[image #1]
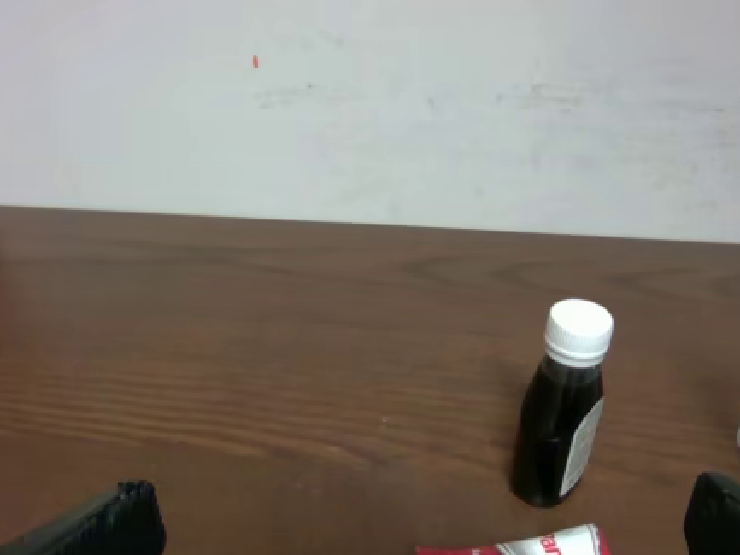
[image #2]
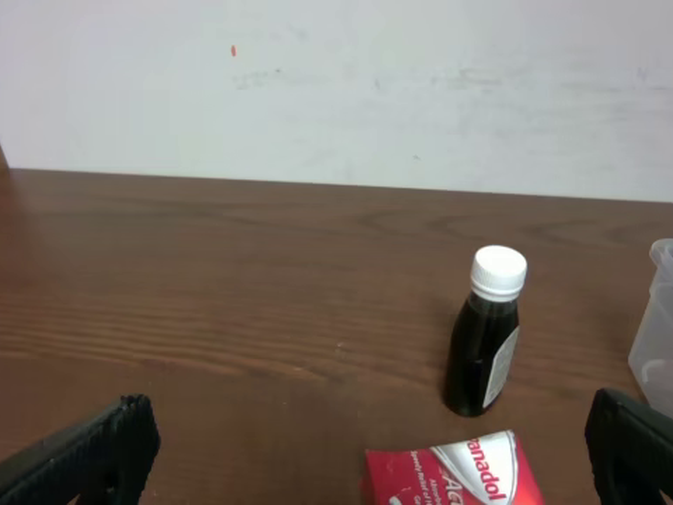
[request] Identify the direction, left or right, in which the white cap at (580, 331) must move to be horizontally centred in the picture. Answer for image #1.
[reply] left
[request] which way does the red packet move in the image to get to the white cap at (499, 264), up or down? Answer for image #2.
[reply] up
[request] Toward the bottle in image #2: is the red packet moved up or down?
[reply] up
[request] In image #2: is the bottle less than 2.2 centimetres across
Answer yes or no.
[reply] no
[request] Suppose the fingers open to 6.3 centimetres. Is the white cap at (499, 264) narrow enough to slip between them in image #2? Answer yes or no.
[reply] yes
